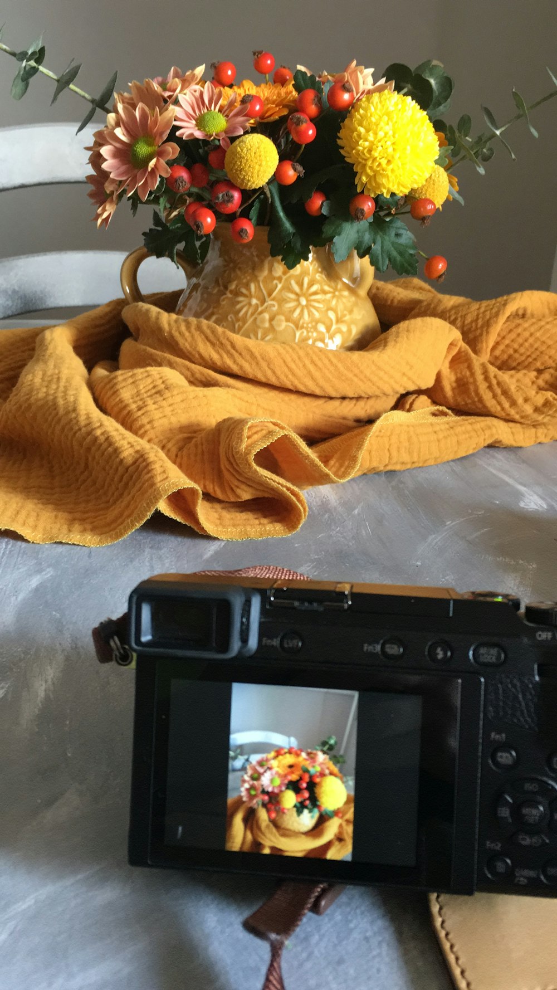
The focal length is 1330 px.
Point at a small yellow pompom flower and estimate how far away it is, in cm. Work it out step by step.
Position in the image: (388, 142)
Edges: (372, 93), (404, 194)
Size in pixels = √((404 − 372)² + (194 − 93)²) = 106 px
Real size ≈ 7.0 cm
Distance = focal length × real size / size in pixels = 1330 × 7.0 / 106 = 87.8 cm
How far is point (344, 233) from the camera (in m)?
0.937
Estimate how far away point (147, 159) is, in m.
0.906
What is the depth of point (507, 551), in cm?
76.7
